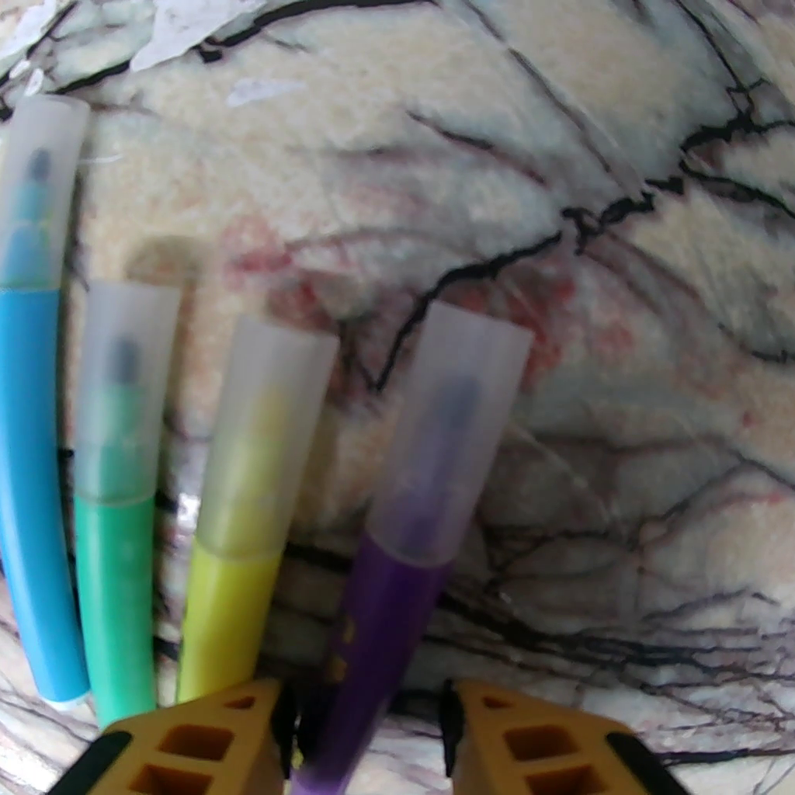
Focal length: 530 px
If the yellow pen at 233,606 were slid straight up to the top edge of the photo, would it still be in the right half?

no

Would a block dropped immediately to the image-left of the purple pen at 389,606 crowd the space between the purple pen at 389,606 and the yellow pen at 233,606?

yes

